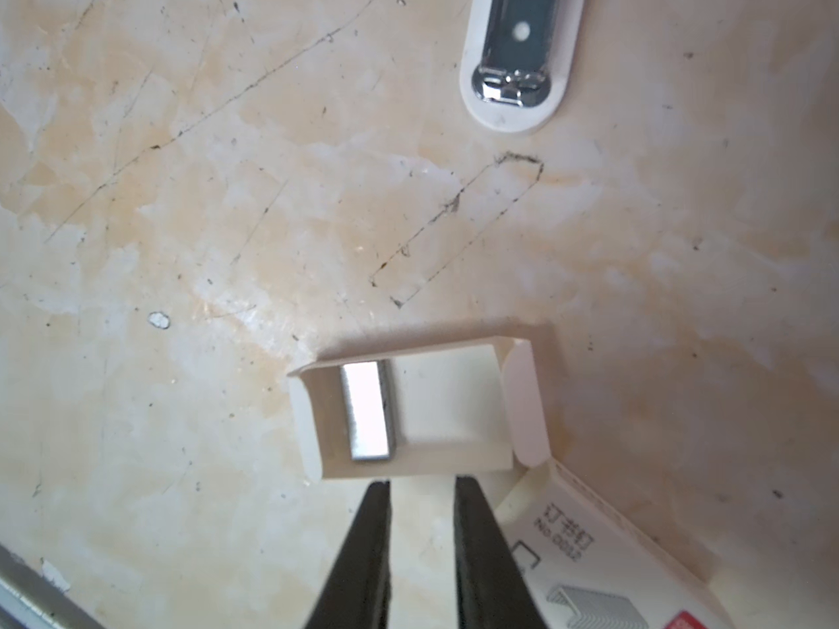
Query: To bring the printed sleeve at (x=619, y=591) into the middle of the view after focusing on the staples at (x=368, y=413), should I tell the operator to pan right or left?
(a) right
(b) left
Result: a
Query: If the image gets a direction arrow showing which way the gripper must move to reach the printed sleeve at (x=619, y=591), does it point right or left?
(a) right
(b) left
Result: a
